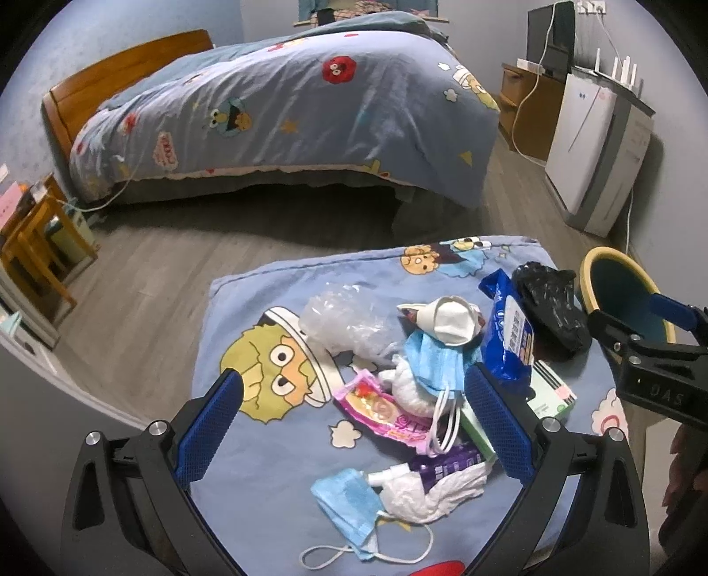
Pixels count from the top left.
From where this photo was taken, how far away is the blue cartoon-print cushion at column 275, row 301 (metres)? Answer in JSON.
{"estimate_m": 0.342}
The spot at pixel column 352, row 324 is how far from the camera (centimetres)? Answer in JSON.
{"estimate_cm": 27.5}
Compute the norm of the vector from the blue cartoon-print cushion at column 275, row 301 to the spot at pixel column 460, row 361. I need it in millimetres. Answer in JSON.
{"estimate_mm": 234}
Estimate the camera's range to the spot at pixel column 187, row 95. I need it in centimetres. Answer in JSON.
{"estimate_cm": 54.1}
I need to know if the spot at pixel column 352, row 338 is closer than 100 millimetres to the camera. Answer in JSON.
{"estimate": false}
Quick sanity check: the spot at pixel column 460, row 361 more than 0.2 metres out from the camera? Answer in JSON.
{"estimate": true}
